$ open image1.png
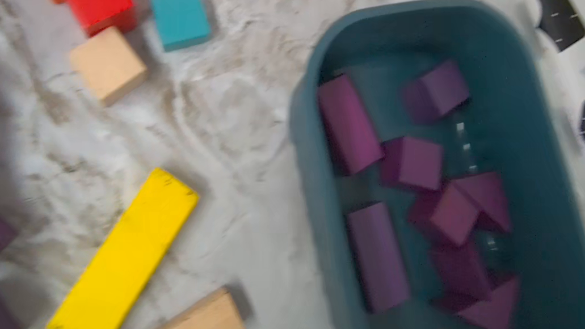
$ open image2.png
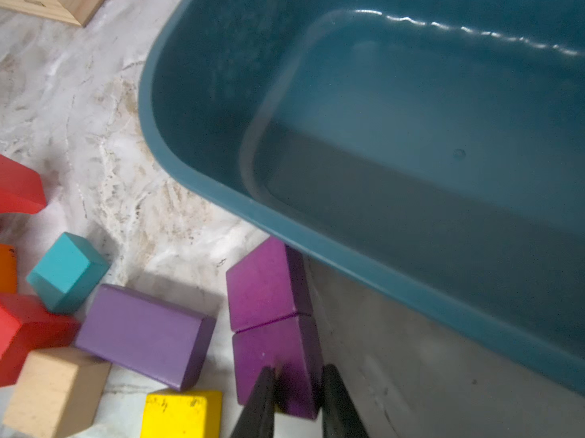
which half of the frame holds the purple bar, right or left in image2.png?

left

